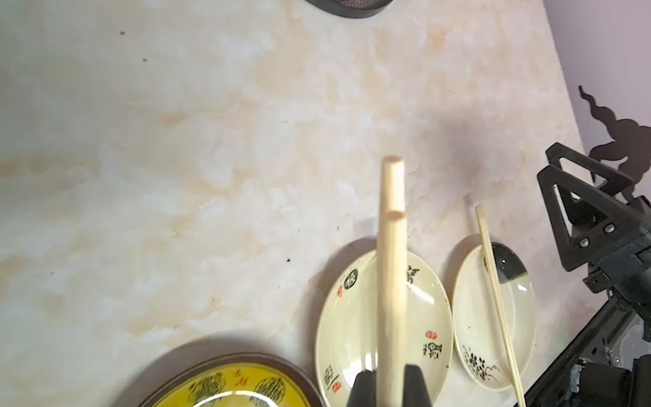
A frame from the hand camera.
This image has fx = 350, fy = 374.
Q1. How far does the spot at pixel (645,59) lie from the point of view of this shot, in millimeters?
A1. 527 mm

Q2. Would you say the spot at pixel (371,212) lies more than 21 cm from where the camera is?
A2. yes

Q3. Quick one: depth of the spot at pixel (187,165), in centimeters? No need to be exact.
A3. 27 cm

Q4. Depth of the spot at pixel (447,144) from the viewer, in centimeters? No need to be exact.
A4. 41 cm

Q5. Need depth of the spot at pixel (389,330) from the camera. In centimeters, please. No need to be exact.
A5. 7 cm

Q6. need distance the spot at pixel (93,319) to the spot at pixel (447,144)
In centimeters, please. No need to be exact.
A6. 36 cm

